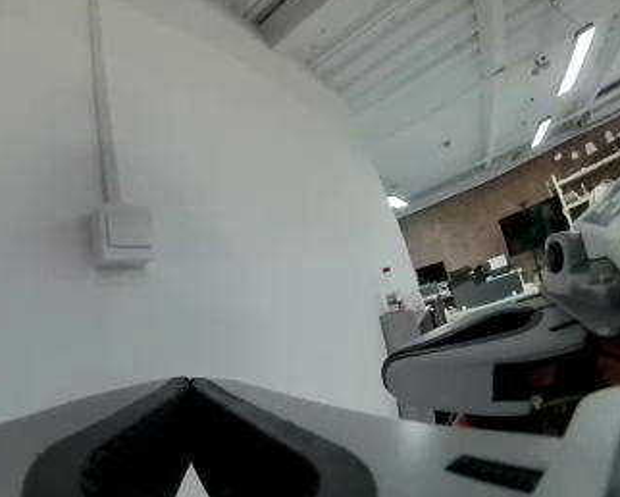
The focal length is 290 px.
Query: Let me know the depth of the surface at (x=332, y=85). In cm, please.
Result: 207.2 cm
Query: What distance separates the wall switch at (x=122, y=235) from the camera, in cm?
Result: 31.3 cm
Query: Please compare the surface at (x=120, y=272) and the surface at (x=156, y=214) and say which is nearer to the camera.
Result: the surface at (x=120, y=272)
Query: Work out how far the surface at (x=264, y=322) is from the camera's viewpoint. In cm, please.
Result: 57.3 cm
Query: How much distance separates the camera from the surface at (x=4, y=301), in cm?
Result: 19.6 cm
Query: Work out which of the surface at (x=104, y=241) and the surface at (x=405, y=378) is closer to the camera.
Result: the surface at (x=405, y=378)
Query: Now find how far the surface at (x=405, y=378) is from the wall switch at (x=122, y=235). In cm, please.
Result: 33.6 cm
